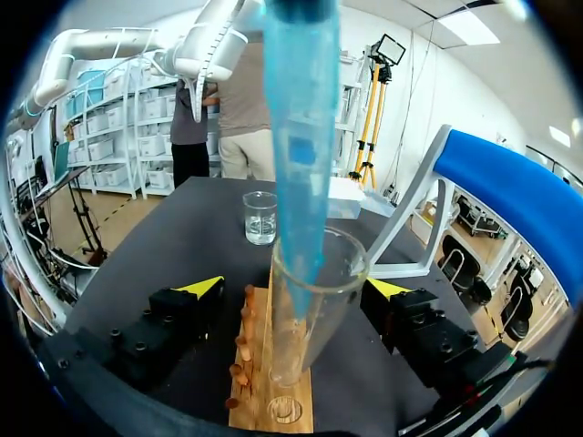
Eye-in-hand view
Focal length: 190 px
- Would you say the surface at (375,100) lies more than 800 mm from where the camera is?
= Yep.
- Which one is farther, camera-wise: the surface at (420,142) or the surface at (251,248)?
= surface at (420,142)
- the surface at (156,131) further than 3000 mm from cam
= Nope.
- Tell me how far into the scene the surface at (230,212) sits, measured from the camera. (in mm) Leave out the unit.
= 441
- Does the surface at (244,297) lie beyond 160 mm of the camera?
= Yep.
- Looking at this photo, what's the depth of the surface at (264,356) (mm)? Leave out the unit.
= 159
